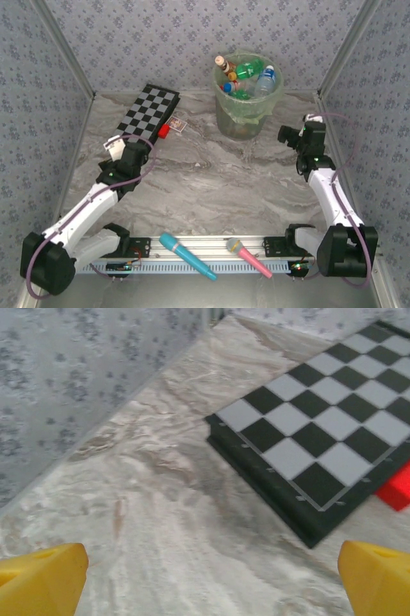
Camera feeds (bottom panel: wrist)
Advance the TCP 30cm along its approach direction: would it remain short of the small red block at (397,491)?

No

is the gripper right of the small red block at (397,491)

No

